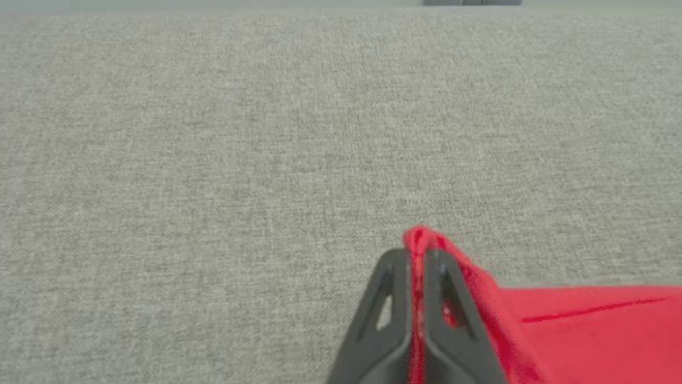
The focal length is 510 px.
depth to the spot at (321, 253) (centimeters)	14.8
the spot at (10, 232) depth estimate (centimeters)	15.9
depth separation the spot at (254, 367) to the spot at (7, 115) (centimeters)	6.9
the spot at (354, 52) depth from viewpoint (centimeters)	21.7
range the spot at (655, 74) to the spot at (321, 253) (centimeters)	16.6
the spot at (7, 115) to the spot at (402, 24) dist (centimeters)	15.8
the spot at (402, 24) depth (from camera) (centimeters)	23.1
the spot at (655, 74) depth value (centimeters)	20.5
